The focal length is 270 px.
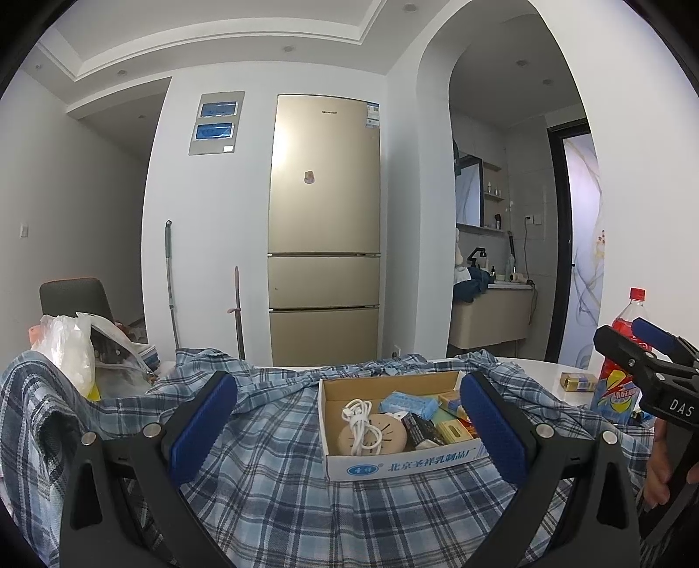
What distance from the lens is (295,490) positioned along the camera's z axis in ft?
0.704

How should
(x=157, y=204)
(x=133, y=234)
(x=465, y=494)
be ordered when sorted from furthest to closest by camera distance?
(x=133, y=234) > (x=157, y=204) > (x=465, y=494)

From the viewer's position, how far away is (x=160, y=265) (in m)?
1.431

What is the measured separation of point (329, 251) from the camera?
120.7cm

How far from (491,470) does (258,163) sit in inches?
71.44

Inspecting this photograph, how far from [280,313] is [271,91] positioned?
155.1 centimetres

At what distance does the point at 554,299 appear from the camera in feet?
5.432

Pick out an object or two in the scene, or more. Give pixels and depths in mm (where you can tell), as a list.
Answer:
- gold fridge (323, 227): 1183 mm
- blue plaid shirt (279, 489): 212 mm
- dark chair (76, 297)
- white plastic bag (70, 349)

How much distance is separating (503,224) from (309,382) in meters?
2.273

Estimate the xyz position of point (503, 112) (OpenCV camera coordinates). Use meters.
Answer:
(1.354, -1.595, 1.659)

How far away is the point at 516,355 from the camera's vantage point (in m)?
2.020

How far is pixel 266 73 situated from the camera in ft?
4.558

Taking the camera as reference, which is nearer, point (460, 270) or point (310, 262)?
point (310, 262)

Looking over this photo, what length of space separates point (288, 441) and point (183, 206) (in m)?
1.682

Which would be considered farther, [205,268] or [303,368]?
[205,268]

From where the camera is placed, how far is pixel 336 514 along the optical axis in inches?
7.05

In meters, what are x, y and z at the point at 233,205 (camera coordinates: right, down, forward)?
(-0.733, -0.561, 1.512)

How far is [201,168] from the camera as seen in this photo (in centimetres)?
141.5
